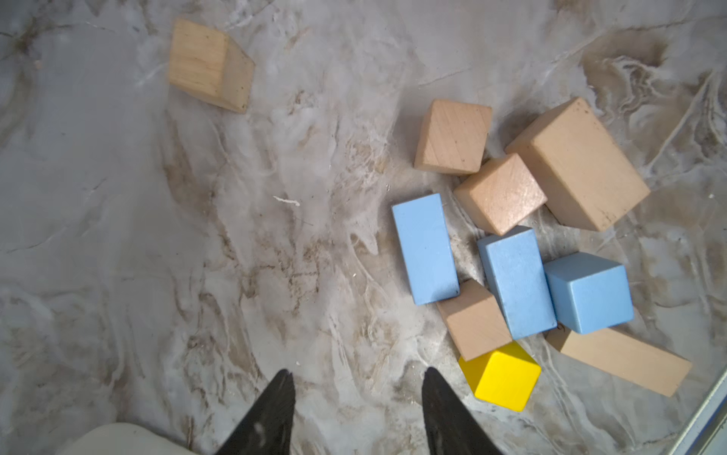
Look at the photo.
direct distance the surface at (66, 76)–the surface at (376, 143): 205 millimetres
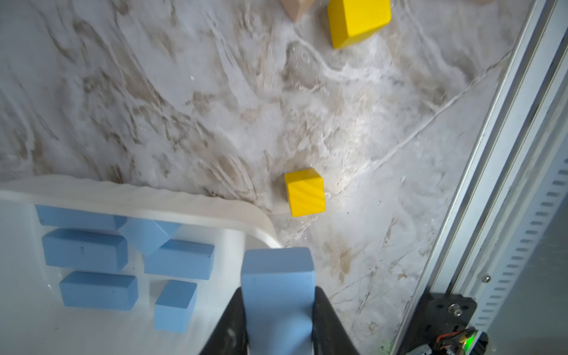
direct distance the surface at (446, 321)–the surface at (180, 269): 322 millimetres
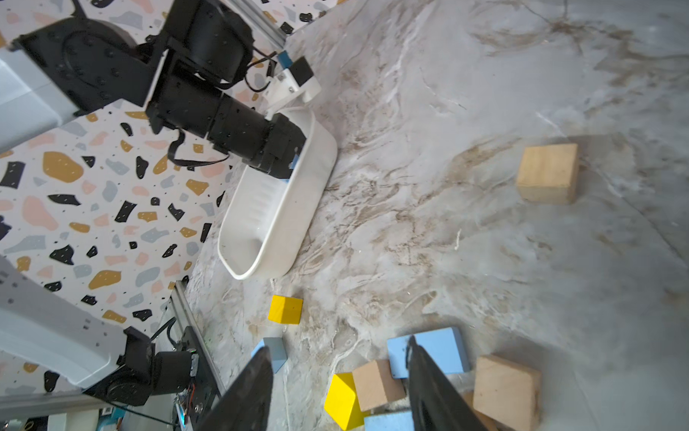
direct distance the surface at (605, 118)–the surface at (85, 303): 949 millimetres
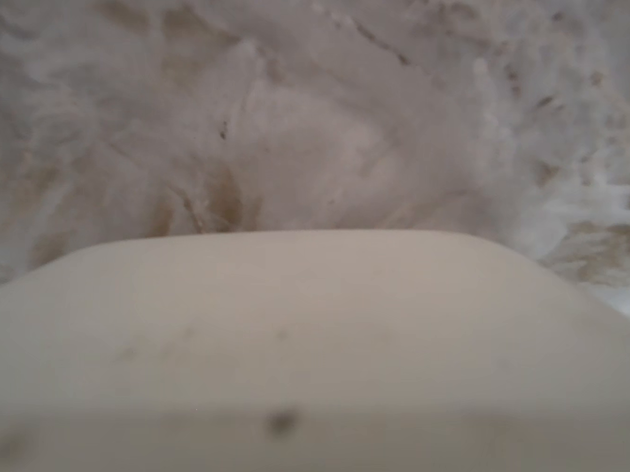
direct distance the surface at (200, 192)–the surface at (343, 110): 38 millimetres
